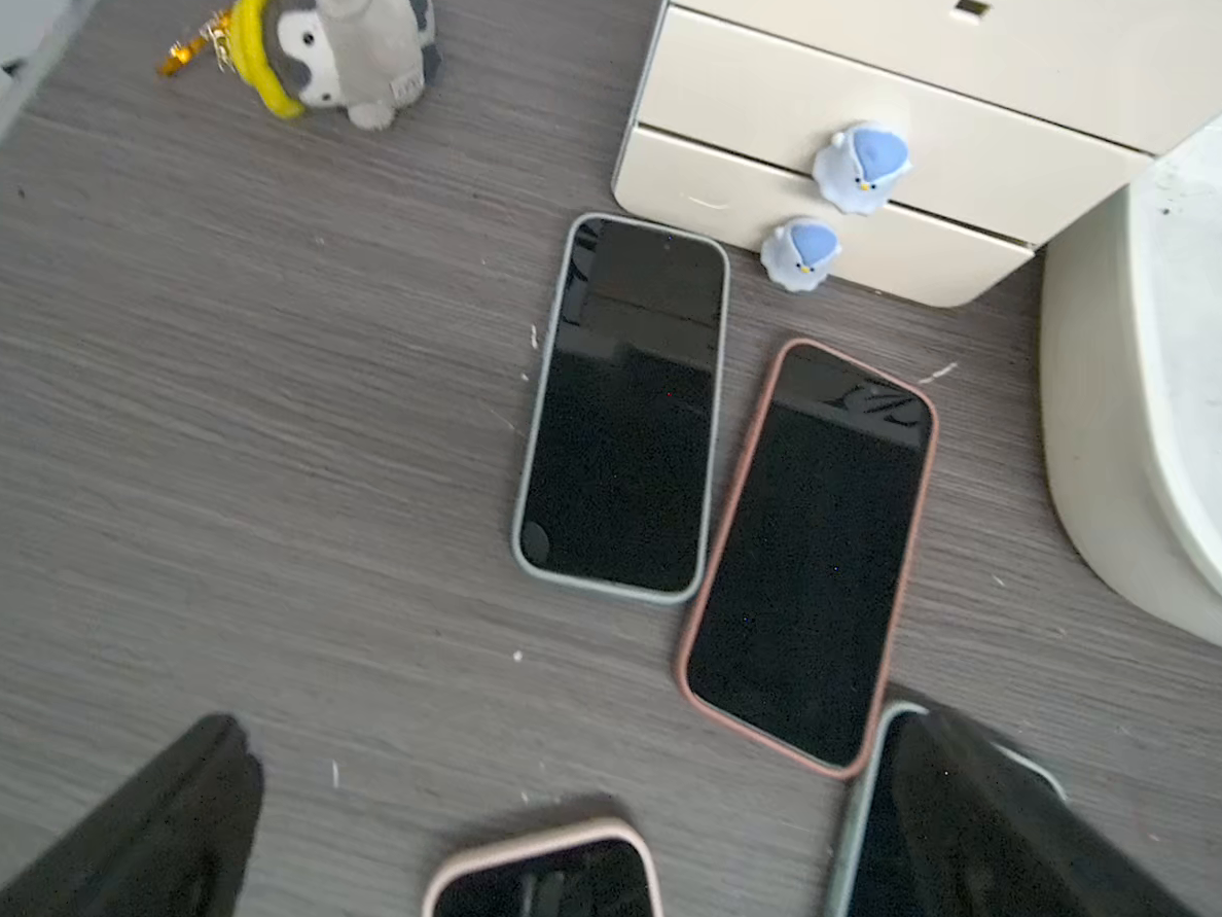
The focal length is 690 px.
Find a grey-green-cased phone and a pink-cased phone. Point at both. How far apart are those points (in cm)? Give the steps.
Grey-green-cased phone: pixel (619, 412), depth ≈ 28.3 cm
Pink-cased phone: pixel (811, 549), depth ≈ 27.5 cm
Gap across the image ≈ 9.1 cm
Depth gap = 28.3 - 27.5 = 0.8 cm
Straight-line distance = √(gap across the image² + depth gap²) = √(9.1² + 0.8²) = 9.1 cm
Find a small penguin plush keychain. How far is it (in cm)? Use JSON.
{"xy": [342, 40], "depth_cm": 27.5}
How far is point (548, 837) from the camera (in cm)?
22.9
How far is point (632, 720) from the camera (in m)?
0.248
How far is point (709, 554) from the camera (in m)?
0.271
